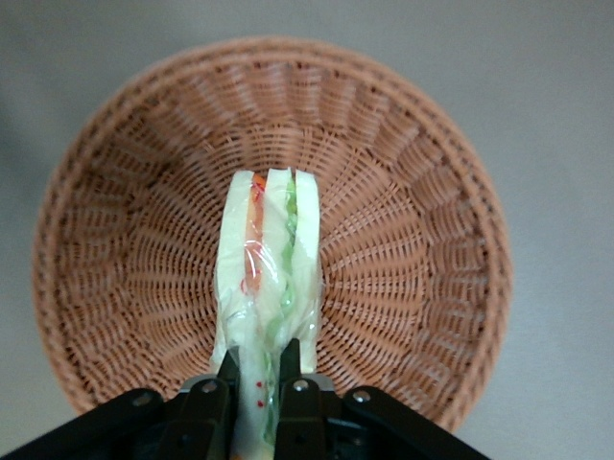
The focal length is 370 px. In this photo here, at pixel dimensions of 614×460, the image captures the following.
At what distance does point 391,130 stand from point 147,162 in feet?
0.54

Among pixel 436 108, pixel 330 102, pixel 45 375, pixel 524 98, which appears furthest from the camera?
pixel 45 375

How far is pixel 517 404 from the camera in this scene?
10.87 inches

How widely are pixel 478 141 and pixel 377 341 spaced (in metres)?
0.16

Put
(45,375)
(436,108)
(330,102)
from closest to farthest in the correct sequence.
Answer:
(436,108) < (330,102) < (45,375)

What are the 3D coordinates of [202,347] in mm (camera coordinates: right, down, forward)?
(-78, 83, 272)

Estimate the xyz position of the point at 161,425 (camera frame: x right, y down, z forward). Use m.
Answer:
(-0.042, 0.054, 0.105)

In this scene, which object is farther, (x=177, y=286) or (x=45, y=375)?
(x=45, y=375)

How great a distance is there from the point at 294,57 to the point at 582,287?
25.5 cm

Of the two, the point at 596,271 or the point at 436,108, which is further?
the point at 596,271

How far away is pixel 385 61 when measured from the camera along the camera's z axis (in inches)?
10.33

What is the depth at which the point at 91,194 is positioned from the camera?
238 mm

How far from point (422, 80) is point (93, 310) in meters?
0.28

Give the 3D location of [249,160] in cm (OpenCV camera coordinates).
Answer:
(-4.2, -5.2, 25.9)

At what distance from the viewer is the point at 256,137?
259 mm

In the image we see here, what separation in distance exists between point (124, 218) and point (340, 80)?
6.96 inches

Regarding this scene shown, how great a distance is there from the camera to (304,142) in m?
0.26

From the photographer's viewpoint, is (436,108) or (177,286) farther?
(177,286)

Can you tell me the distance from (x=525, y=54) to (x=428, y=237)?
5.68 inches

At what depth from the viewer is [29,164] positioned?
0.28 meters

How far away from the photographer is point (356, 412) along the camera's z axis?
0.339 ft

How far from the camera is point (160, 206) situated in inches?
10.47

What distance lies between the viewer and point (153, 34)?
27.0cm
